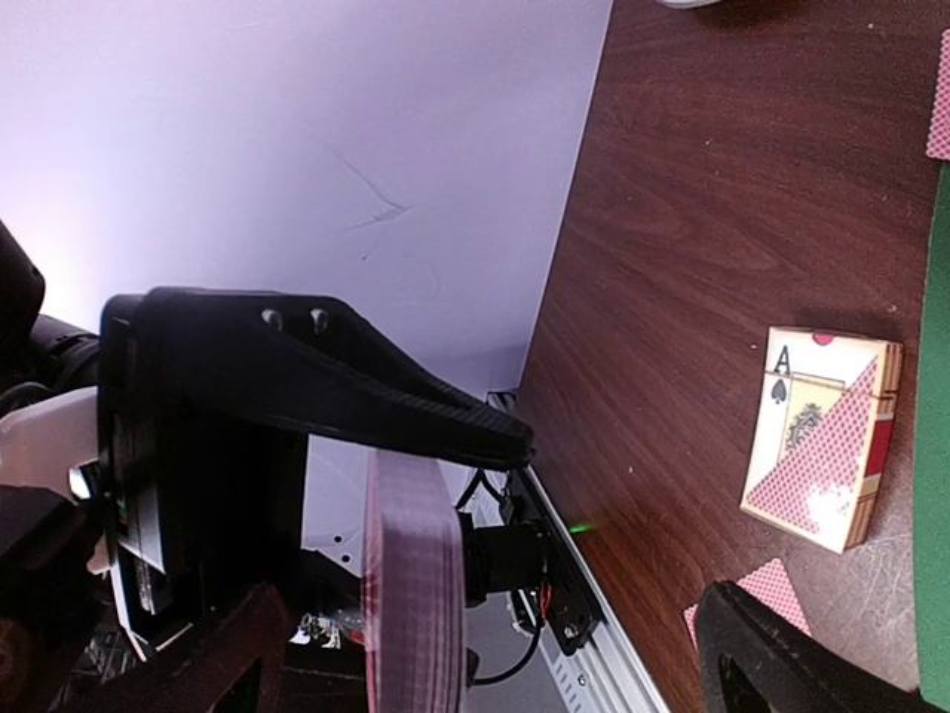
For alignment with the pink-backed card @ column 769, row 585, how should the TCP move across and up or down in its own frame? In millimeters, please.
149 mm to the right, 111 mm down
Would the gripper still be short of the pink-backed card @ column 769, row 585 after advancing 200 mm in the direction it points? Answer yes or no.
no
